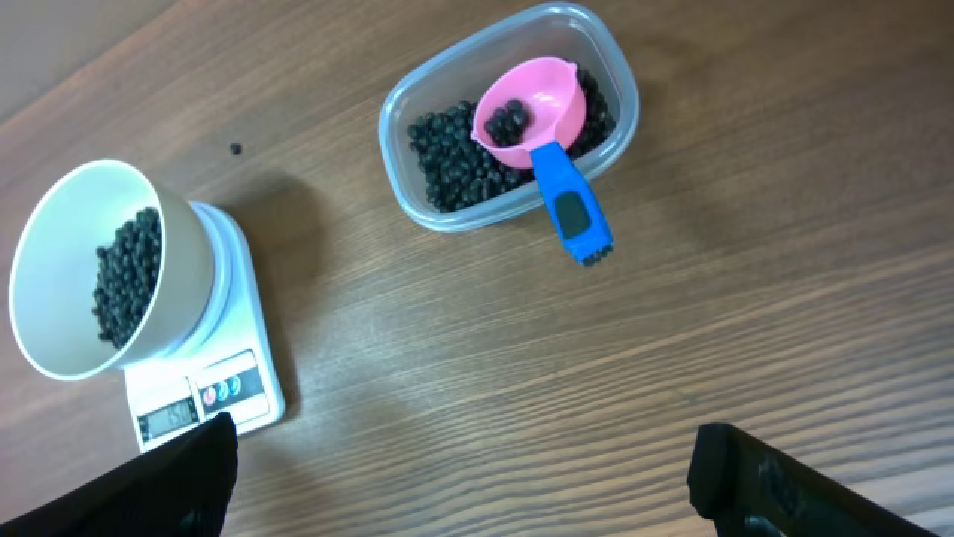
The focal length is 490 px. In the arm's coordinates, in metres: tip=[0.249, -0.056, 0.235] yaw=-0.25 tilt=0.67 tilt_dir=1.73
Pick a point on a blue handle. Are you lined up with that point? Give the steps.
Blue handle: at (571, 202)
Where the gripper would land, going straight down: (582, 380)
Gap right in the picture ≈ 0.005 m (measured in the arm's xy plane; from this camera angle, the point appears left of the landing spot)
Gap up in the picture ≈ 0.097 m
Picture right, in the arm's axes = (cos(yaw), sin(yaw)) = (cos(-0.25), sin(-0.25)) = (0.969, -0.247)
Picture up, in the arm's axes = (-sin(yaw), cos(yaw)) = (0.247, 0.969)
Move = gap right × picture right + gap up × picture up = 0.005 × (0.969, -0.247) + 0.097 × (0.247, 0.969) = (0.029, 0.093) m
Target = tip + move = (0.249, -0.056) + (0.029, 0.093) = (0.278, 0.037) m
Distance to move = √(0.029² + 0.093²) = 0.097 m
Lined up (within 0.02 m)? 0.097 ≥ 0.02, so no
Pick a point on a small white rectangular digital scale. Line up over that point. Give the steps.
Small white rectangular digital scale: at (210, 378)
Where the gripper would land, going straight down: (582, 380)
Gap right in the picture ≈ -0.306 m
Gap up in the picture ≈ -0.006 m
Picture right, in the arm's axes = (cos(yaw), sin(yaw)) = (cos(-0.25), sin(-0.25)) = (0.969, -0.247)
Picture up, in the arm's axes = (-sin(yaw), cos(yaw)) = (0.247, 0.969)
Move = gap right × picture right + gap up × picture up = -0.306 × (0.969, -0.247) + (-0.006) × (0.247, 0.969) = (-0.298, 0.070) m
Target = tip + move = (0.249, -0.056) + (-0.298, 0.070) = (-0.049, 0.014) m
Distance to move = √((-0.298)² + 0.070²) = 0.306 m
Lined up before the move (within 0.02 m)? 0.306 ≥ 0.02, so no
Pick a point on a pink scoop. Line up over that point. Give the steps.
Pink scoop: at (541, 82)
Where the gripper would land, going straight down: (582, 380)
Gap right in the picture ≈ -0.018 m
Gap up in the picture ≈ 0.201 m
Picture right, in the arm's axes = (cos(yaw), sin(yaw)) = (cos(-0.25), sin(-0.25)) = (0.969, -0.247)
Picture up, in the arm's axes = (-sin(yaw), cos(yaw)) = (0.247, 0.969)
Move = gap right × picture right + gap up × picture up = -0.018 × (0.969, -0.247) + 0.201 × (0.247, 0.969) = (0.032, 0.199) m
Target = tip + move = (0.249, -0.056) + (0.032, 0.199) = (0.281, 0.143) m
Distance to move = √(0.032² + 0.199²) = 0.202 m
Lined up before the move (within 0.02 m)? 0.202 ≥ 0.02, so no
